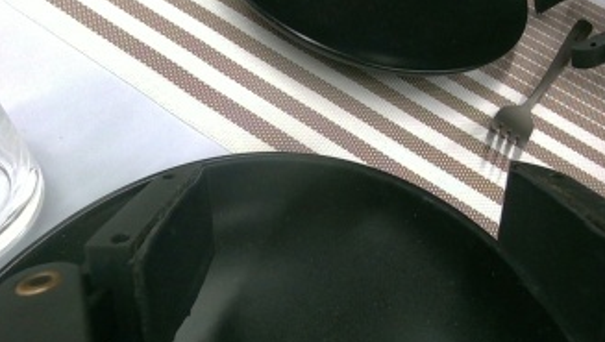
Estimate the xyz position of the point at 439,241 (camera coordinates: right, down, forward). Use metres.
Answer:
(0.054, 0.028, 0.157)

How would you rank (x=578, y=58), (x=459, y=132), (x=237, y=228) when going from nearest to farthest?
(x=237, y=228)
(x=459, y=132)
(x=578, y=58)

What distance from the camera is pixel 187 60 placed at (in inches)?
8.66

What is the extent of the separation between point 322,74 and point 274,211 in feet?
0.348

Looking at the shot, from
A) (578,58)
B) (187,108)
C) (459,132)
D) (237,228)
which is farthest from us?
(578,58)

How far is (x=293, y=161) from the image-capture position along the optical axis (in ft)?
0.520

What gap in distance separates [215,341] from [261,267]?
2.9 cm

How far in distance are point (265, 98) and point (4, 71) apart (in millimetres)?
126

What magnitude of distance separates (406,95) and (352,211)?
4.17 inches

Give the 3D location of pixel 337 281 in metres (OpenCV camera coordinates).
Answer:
(0.014, 0.042, 0.155)

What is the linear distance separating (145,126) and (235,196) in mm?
72

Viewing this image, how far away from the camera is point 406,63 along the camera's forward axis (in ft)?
0.712

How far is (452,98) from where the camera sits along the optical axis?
241 mm

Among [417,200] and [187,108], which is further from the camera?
[187,108]

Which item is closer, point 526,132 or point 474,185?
point 474,185

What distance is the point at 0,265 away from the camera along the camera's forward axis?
155 mm

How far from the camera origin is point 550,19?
0.992ft

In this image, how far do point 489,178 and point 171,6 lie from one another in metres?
0.209

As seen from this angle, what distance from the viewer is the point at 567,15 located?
1.016 feet

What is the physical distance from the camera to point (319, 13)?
0.247 meters

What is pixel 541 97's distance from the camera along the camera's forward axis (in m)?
0.254

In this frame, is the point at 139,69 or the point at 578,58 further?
the point at 578,58

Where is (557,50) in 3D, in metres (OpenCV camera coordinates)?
(0.187, -0.088, 0.283)
